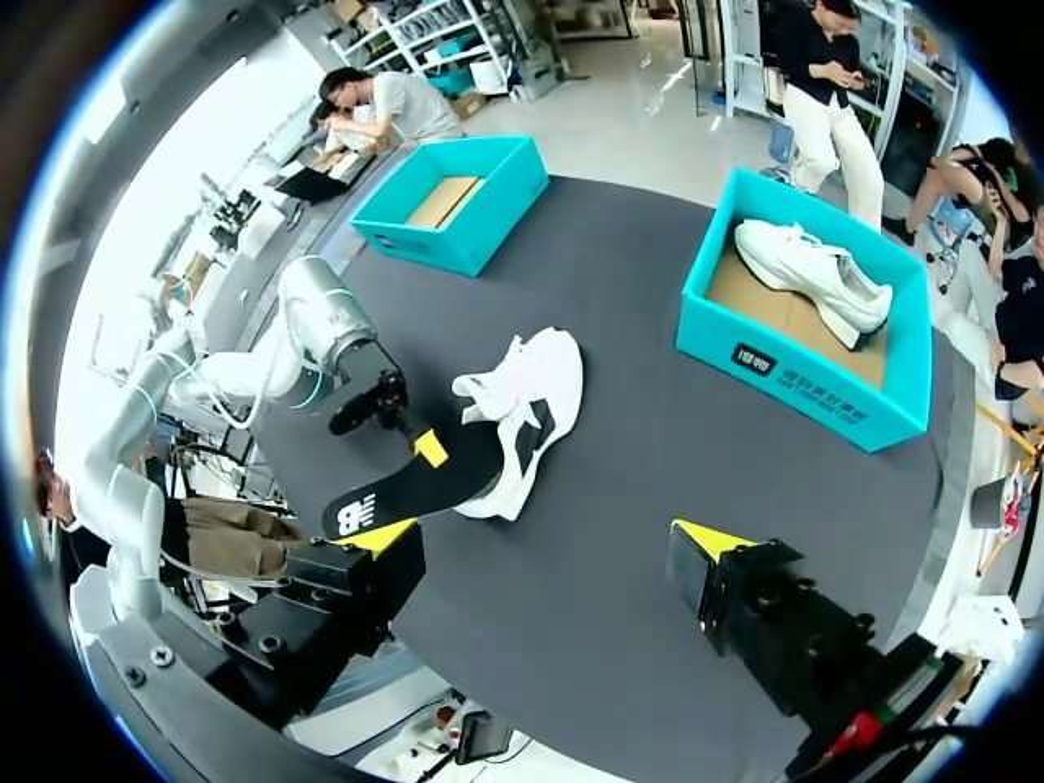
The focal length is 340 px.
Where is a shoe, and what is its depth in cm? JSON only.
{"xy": [530, 395], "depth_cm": 43.2}
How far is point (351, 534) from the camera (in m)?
0.32
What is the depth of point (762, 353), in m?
0.35
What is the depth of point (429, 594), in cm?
47.2
